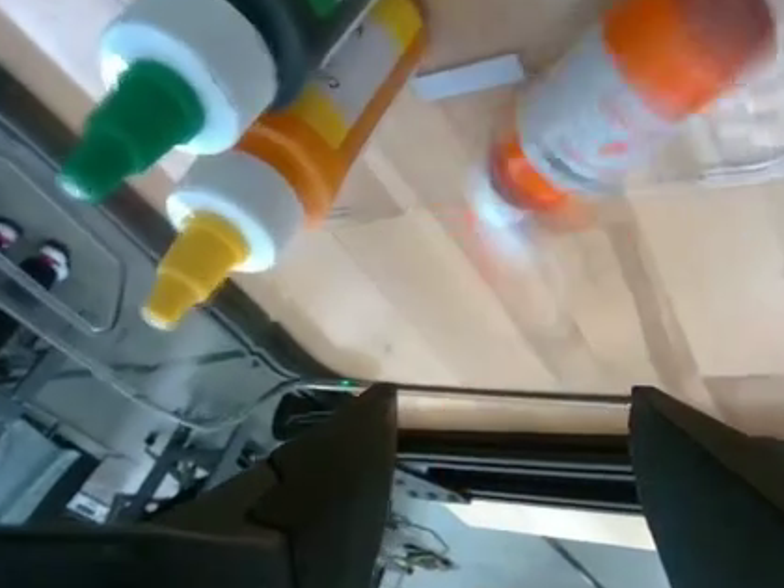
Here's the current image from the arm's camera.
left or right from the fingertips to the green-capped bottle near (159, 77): left
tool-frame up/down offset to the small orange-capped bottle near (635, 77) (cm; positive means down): -5.8
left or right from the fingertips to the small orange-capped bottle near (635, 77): right
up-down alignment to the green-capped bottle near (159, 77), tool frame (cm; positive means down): -5.7
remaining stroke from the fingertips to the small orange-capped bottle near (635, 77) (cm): 5.7
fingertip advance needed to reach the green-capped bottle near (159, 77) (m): 0.012
